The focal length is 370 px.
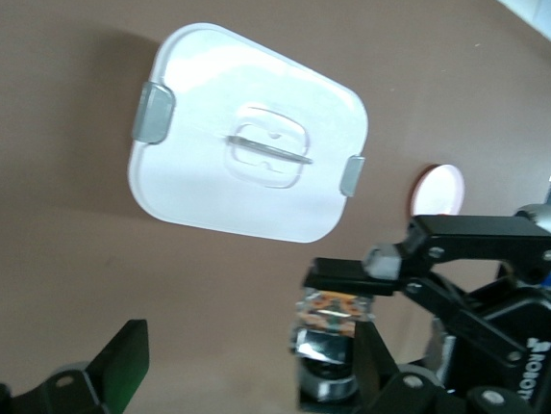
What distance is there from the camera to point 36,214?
510 mm

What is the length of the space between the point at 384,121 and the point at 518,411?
2.480ft

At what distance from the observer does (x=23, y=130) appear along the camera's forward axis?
47.7 centimetres

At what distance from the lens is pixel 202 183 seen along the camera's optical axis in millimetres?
457

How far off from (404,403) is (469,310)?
0.410 feet

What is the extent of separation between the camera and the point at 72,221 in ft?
1.756

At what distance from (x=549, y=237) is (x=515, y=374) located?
0.074m

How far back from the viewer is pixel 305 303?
8.26 inches

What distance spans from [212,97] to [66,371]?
37.0cm

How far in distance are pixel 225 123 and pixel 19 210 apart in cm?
30.8

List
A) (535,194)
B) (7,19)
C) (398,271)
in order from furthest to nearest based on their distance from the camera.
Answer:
(535,194) → (7,19) → (398,271)

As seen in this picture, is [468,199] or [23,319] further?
[468,199]

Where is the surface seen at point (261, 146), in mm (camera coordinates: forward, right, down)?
(485, -19, -78)

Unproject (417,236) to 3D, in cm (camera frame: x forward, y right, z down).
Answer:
(20.0, 7.6, 1.6)

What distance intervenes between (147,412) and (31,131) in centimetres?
52.3

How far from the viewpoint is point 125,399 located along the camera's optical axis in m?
0.132

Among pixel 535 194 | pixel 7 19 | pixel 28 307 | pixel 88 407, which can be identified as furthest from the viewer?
pixel 535 194

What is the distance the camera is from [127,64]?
1.697 feet

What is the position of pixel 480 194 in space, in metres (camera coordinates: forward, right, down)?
(1.050, 0.580, -0.037)

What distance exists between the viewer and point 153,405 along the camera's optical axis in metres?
0.685

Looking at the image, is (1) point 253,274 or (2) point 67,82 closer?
(2) point 67,82

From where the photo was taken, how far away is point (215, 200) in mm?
473
